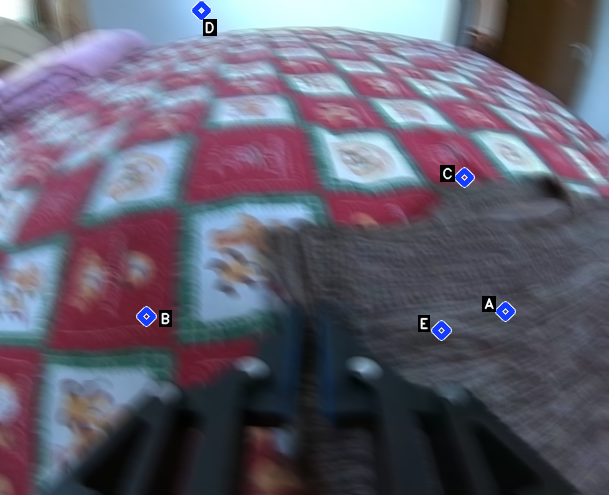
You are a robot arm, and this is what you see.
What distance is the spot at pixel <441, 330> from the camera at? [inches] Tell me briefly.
Close to 4.5 in.
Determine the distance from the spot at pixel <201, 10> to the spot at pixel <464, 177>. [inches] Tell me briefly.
Somewhere around 72.1 in.
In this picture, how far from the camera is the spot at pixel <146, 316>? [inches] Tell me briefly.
Maybe 5.1 in.
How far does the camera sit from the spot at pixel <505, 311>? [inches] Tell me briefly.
It's roughly 4.8 in from the lens.
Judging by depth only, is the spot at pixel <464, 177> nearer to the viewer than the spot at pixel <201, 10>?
yes
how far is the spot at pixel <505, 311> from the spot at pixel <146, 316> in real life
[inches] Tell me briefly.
I get 7.5 in.
